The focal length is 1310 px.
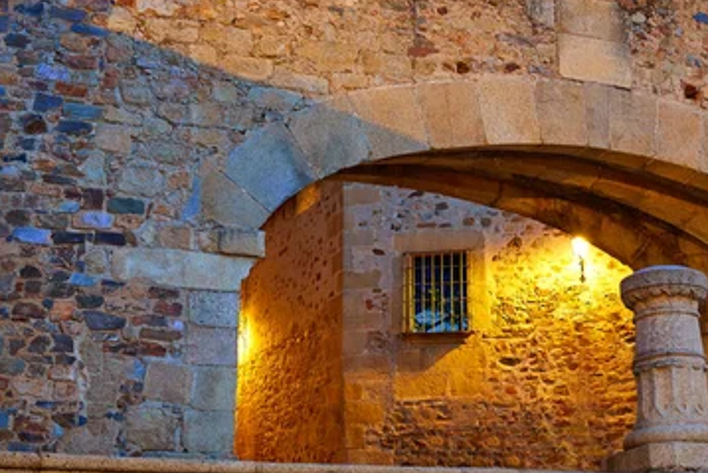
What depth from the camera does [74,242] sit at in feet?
24.2

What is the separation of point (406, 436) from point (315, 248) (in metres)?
2.68

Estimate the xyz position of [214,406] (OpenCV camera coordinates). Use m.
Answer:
(-0.77, 0.94, 7.28)

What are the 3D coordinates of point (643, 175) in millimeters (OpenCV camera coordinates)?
(2081, -441, 9315)

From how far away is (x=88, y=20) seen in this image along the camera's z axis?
7792 mm

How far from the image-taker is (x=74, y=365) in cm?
716

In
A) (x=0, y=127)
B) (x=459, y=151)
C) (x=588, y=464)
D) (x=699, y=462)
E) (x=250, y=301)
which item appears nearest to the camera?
(x=699, y=462)

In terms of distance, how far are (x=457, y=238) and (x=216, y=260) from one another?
21.5 feet

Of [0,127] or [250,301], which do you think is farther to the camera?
[250,301]

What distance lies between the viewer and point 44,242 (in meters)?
7.33

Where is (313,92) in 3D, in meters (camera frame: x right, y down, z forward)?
(-0.25, -0.89, 8.11)

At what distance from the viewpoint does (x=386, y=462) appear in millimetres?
13065

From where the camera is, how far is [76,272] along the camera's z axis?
288 inches

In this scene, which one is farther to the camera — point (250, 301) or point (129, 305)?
point (250, 301)

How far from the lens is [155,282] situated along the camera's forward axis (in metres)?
7.42

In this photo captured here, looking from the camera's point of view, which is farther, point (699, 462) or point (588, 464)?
point (588, 464)

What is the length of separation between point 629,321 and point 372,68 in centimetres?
564

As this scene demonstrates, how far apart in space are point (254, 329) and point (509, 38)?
8.38 metres

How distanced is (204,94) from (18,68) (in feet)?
3.49

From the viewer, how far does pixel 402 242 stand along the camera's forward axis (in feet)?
45.9

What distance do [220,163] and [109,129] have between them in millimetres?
659

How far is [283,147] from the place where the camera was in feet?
25.9

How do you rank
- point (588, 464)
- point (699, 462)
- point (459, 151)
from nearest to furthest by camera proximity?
point (699, 462)
point (459, 151)
point (588, 464)
